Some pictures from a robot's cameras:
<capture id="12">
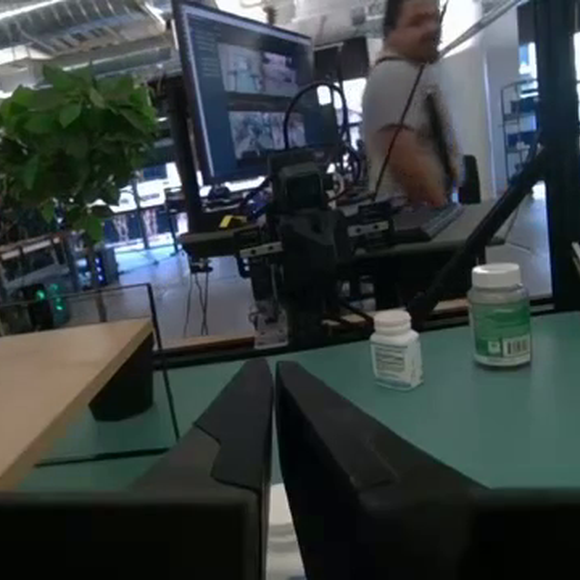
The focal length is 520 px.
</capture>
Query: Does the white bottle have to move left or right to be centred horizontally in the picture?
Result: left
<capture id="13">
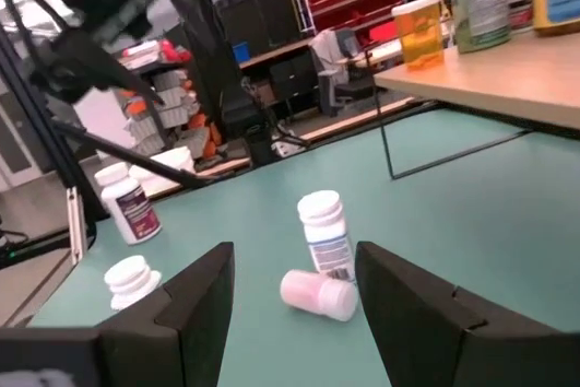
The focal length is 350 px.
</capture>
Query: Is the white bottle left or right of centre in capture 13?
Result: left
